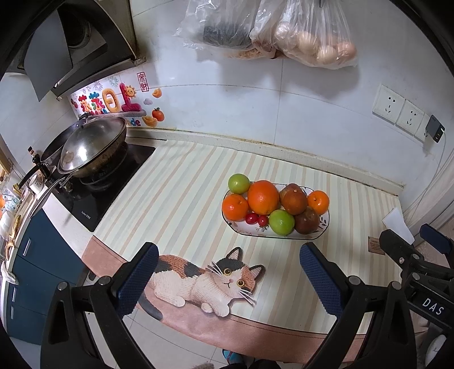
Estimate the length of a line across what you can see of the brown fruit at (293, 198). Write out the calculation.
True size ≈ 5.5 cm
Edge pixels: (283, 207), (304, 191)
Size in the image = √((304 - 283)² + (207 - 191)²) = 26 px
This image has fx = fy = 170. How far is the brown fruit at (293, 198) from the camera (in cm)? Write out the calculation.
Distance from the camera = focal length × true size / size in the image = 170 × 5.5 / 26 = 36.0 cm
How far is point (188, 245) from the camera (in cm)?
39.3
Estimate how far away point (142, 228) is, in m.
0.425
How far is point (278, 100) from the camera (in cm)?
41.2
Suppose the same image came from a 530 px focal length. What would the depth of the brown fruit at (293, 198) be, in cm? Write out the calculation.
Distance from the camera = focal length × true size / size in the image = 530 × 5.5 / 26 = 112.1 cm
